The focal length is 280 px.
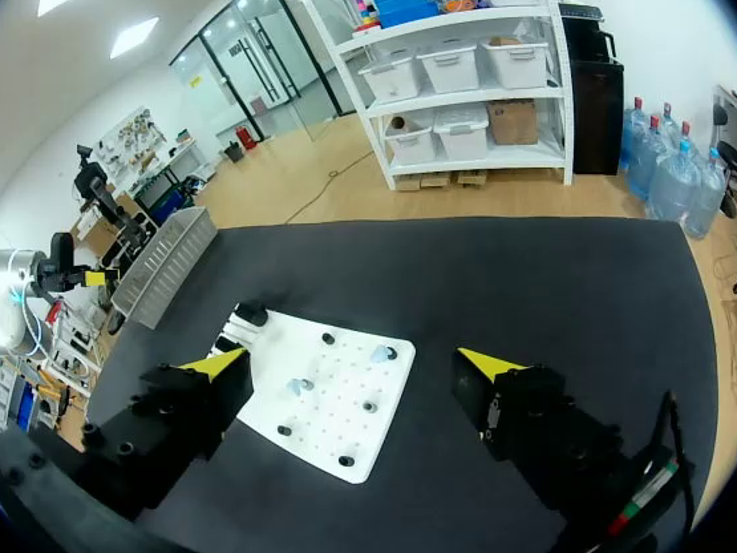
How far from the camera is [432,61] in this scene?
1003 millimetres

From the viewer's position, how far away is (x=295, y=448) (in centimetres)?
25.2

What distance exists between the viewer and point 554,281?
0.262m

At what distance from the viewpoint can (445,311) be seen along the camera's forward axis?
0.297 metres

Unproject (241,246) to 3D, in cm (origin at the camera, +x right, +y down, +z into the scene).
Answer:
(-27.2, -6.1, 55.5)

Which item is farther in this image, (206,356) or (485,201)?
(485,201)

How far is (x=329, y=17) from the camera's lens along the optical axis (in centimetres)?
110.1

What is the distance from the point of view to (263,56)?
2607 mm

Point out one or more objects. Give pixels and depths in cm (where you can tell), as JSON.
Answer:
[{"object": "board", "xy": [335, 431], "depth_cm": 25.3}, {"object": "box", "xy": [167, 245]}]

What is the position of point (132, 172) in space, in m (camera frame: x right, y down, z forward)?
(-3.321, -1.388, 2.687)

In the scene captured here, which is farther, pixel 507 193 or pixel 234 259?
pixel 507 193

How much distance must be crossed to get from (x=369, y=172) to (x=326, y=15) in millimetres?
1215

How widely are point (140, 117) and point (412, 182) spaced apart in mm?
4068

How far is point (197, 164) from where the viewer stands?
3608 mm

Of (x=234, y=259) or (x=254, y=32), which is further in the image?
(x=254, y=32)

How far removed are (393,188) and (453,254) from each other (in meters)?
1.534

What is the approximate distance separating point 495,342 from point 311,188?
220.3cm

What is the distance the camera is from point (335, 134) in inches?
111.47
